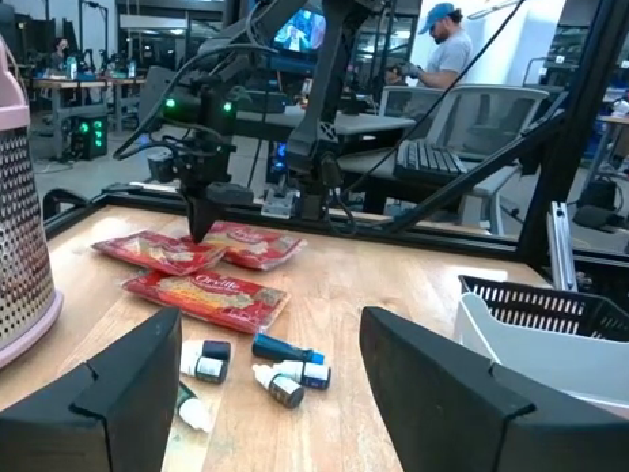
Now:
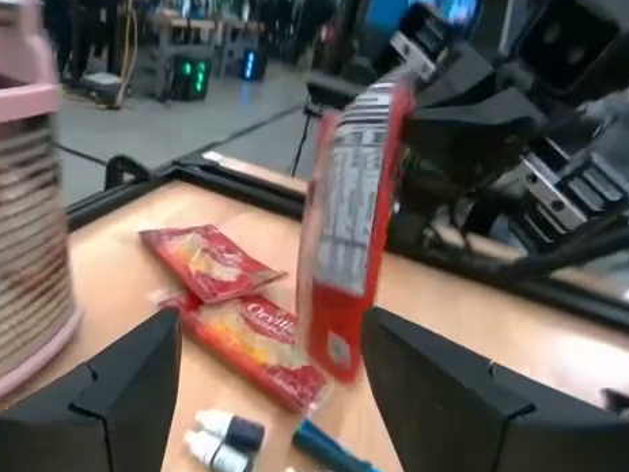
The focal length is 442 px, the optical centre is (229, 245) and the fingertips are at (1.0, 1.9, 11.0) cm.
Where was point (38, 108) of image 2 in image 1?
[20, 121]
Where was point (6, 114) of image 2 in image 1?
[1, 125]
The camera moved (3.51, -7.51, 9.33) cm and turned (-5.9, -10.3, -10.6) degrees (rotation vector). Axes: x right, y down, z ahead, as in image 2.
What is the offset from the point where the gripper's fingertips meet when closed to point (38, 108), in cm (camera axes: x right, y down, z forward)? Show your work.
In image 1: (20, 121)
Lens distortion: small
Corrected for the turn = (20, 121) rotated by (5.9, 10.3, 10.6) degrees = (133, 51)
Disparity in x = 133 - 38 = 95 px
Pixels from centre = 133 - 229 = -96 px
Depth = (focal length * move right - pixels from centre * move ahead) / disparity = (442 * 3.51 - (-96) * 9.33) / 95 = (1551.42 - (-895.68)) / 95 = 2447.1 / 95 = 25.8 cm
Right of the camera = (x - centre x) * depth / focal length = (38 - 229) * 25.8 / 442 = -11.1 cm
Down from the camera = (y - centre y) * depth / focal length = (108 - 245) * 25.8 / 442 = -8.0 cm
Offset = (right, down, depth) - fingertips = (-11.1, -8.0, 25.8) - (1.0, 1.9, 11.0) = (-12.1, -9.9, 14.8) cm
Would closing now pinch that exact spot? no
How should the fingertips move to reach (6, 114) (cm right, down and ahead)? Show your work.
In image 1: (1, 125)
Lens distortion: small
Corrected for the turn = (1, 125) rotated by (5.9, 10.3, 10.6) degrees = (116, 53)
Disparity in x = 116 - 6 = 110 px
Pixels from centre = 116 - 229 = -113 px
Depth = (focal length * move right - pixels from centre * move ahead) / disparity = (442 * 3.51 - (-113) * 9.33) / 110 = (1551.42 - (-1054.29)) / 110 = 2605.71 / 110 = 23.7 cm
Right of the camera = (x - centre x) * depth / focal length = (6 - 229) * 23.7 / 442 = -12.0 cm
Down from the camera = (y - centre y) * depth / focal length = (114 - 245) * 23.7 / 442 = -7.0 cm
Offset = (right, down, depth) - fingertips = (-12.0, -7.0, 23.7) - (1.0, 1.9, 11.0) = (-13.0, -8.9, 12.7) cm
Would closing now pinch that exact spot? no
